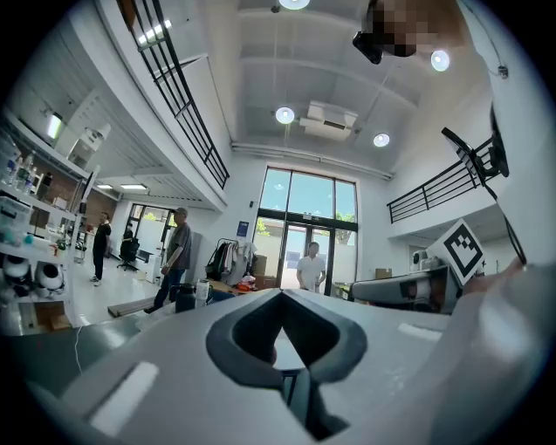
Input: Which is the more faraway one, the point at x=216, y=259 or the point at x=374, y=195? Format: JSON
Output: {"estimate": "point at x=374, y=195"}
Input: Estimate depth: the point at x=241, y=190. I need it in m. A rough figure will do. Format: JSON
Output: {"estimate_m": 4.1}
Input: Can you tell how far the point at x=369, y=215 is from the camera? I need it in m. A rough figure will do. Format: JSON
Output: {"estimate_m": 4.0}
